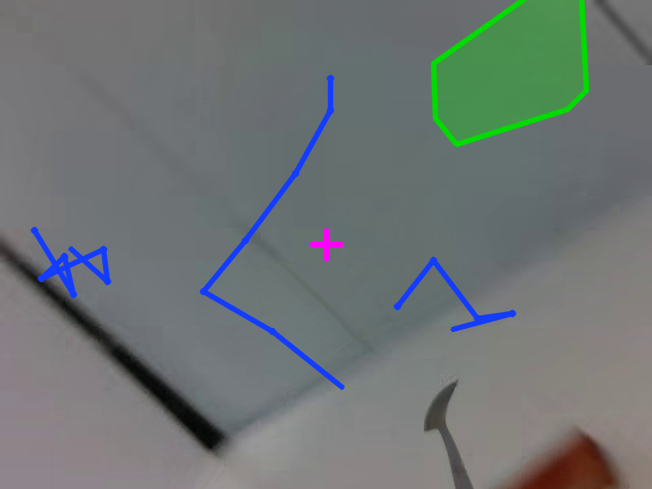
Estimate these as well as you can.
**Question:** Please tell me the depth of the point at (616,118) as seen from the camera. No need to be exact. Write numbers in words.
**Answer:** Forty-five centimetres.

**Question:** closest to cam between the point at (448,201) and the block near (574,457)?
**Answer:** The block near (574,457).

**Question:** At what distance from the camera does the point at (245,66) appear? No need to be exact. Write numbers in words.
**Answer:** Fifty-five centimetres.

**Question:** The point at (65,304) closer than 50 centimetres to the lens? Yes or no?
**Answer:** No.

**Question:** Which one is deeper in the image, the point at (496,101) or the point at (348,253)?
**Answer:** The point at (348,253).

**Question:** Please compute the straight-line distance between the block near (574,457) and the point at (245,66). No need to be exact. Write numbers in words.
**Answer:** Forty centimetres.

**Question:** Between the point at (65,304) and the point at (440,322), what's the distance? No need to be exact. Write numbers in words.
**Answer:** Fifty-nine centimetres.

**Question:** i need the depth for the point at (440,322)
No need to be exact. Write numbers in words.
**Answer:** Sixty-two centimetres.

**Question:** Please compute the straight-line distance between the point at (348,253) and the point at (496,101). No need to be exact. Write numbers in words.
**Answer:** Twenty-two centimetres.

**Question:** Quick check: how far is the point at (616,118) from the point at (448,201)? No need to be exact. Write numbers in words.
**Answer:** Fifteen centimetres.

